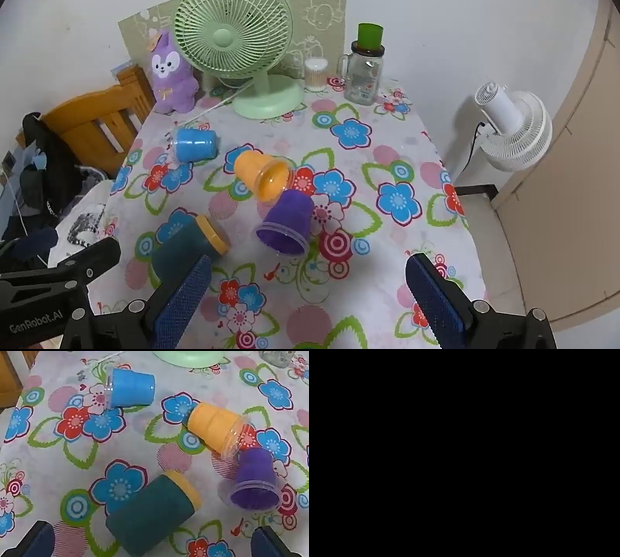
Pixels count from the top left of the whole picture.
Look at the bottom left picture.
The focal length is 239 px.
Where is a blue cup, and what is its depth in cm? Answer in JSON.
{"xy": [132, 387], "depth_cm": 37.5}
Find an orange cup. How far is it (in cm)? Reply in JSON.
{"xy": [221, 425], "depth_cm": 33.0}
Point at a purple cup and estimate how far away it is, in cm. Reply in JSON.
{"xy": [256, 482], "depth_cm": 27.5}
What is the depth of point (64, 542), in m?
0.30
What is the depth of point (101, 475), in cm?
35.2
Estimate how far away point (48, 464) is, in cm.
35.7
